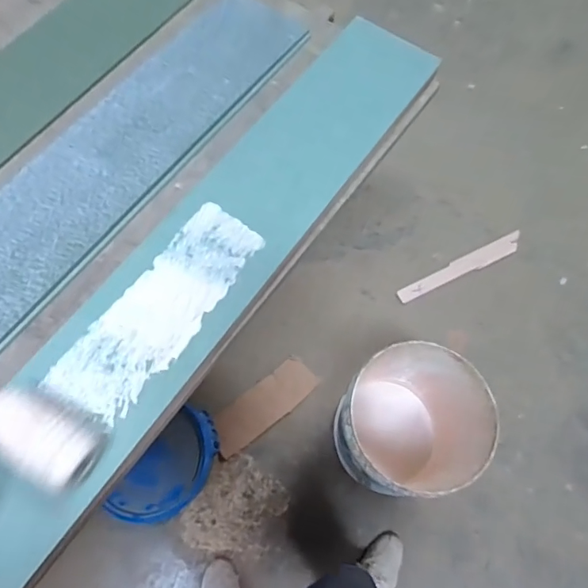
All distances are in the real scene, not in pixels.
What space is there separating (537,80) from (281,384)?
4.889ft

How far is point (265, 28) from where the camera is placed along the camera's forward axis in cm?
76.2

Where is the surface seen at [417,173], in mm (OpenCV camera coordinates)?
(411, -400, 1570)

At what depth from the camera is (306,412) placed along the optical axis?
126.6 cm

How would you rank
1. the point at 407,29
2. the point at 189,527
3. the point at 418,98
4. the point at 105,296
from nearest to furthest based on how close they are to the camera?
the point at 105,296
the point at 418,98
the point at 189,527
the point at 407,29

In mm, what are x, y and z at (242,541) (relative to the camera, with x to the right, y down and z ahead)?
(-129, 613, 1166)

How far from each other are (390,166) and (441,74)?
0.519 m

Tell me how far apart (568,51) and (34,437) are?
2.130 m

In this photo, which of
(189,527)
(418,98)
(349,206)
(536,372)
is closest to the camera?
(418,98)

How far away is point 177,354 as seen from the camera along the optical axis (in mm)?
535

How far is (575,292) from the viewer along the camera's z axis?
4.621 feet

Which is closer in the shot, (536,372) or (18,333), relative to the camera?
(18,333)

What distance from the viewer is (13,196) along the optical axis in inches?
24.31

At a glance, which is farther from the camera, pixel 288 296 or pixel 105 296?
pixel 288 296

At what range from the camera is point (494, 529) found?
1189mm

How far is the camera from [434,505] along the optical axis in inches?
48.29

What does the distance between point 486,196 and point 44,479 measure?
1.508 m

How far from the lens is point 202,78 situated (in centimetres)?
71.0

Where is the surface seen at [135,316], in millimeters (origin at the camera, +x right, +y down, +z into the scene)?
(-184, 26, 548)

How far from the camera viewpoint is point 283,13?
31.04 inches

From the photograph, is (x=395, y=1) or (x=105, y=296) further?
(x=395, y=1)

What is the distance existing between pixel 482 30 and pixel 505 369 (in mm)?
1335

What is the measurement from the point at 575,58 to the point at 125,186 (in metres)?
1.870
